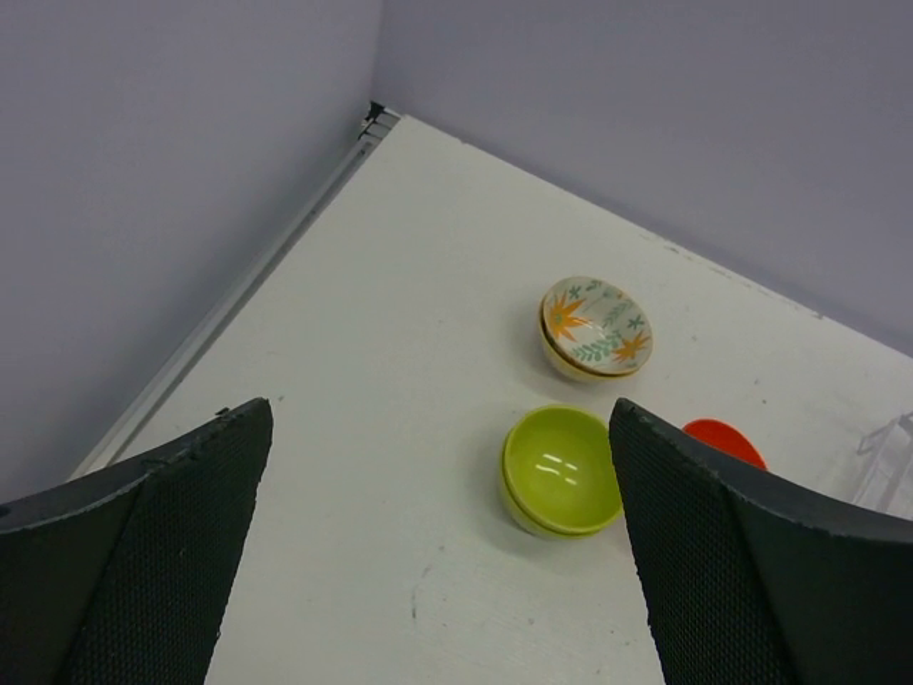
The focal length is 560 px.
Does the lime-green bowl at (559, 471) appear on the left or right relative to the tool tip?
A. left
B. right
B.
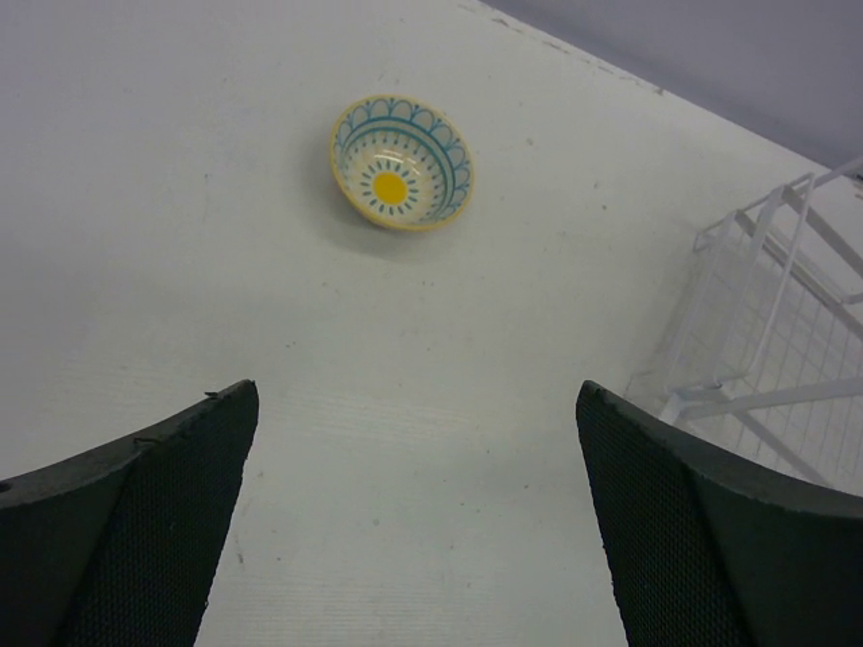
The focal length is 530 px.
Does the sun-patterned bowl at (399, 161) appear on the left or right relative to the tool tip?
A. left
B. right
A.
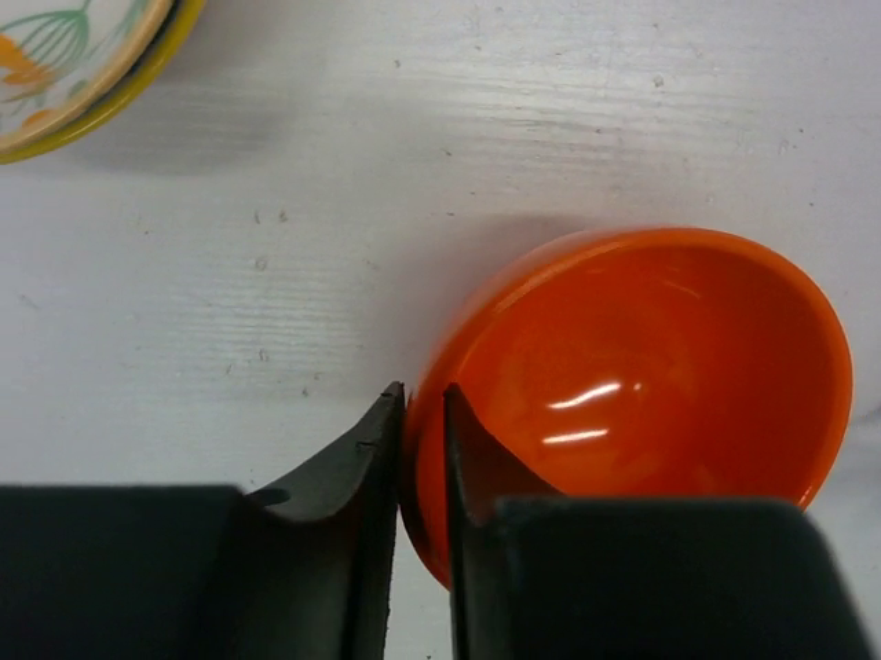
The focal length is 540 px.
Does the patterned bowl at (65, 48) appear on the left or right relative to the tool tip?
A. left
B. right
A.
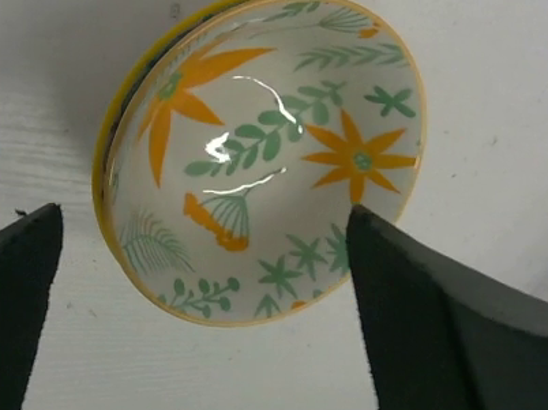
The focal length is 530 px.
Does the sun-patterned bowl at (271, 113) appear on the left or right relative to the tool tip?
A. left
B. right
B.
